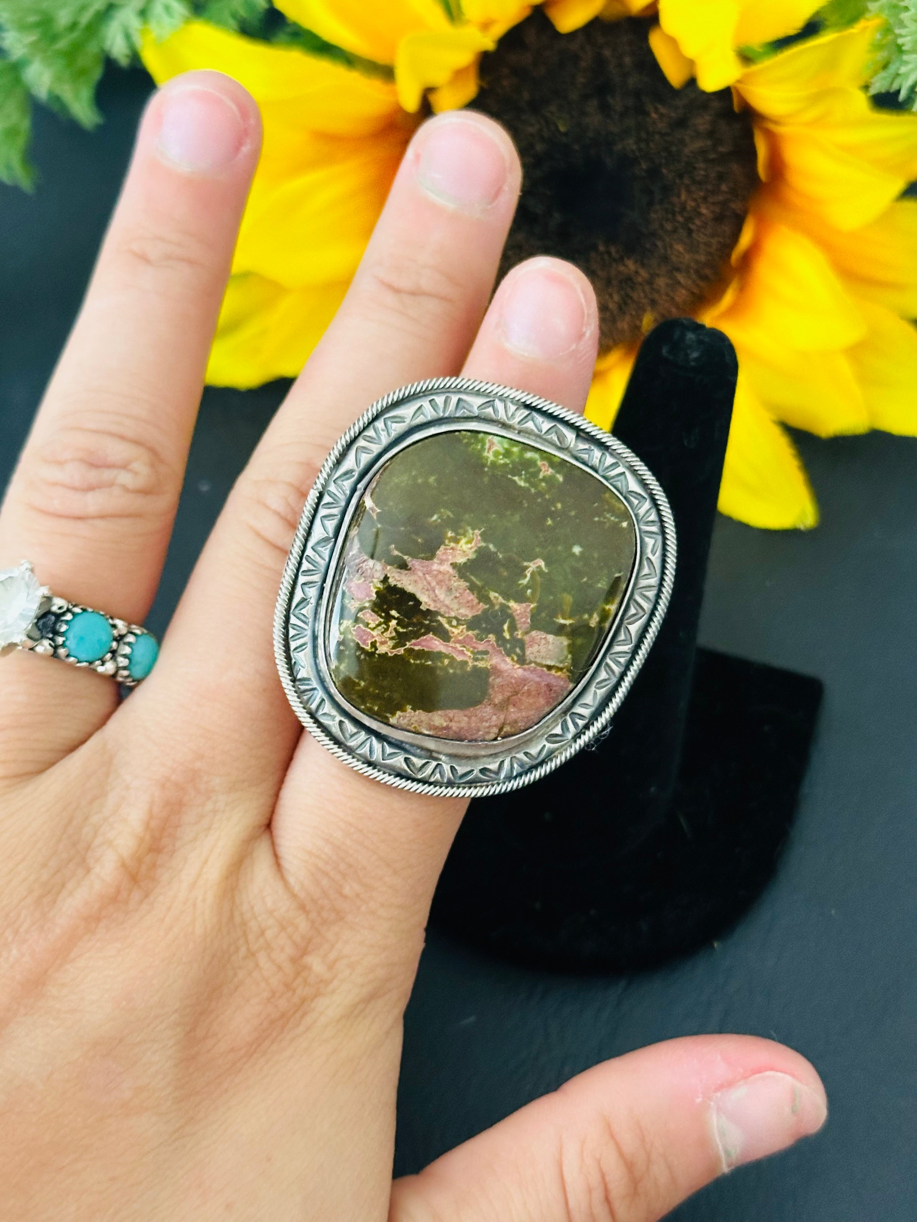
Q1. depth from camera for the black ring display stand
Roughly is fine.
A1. I'd estimate 183 mm.

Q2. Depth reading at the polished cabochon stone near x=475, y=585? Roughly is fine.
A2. Maybe 152 mm.

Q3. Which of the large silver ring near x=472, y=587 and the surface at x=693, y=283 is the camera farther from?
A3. That's the surface at x=693, y=283.

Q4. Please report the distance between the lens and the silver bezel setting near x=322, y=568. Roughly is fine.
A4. 156 mm from the camera.

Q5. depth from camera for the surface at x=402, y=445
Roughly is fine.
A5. It's 155 mm away.

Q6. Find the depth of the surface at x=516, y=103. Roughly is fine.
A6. 170 mm or so.

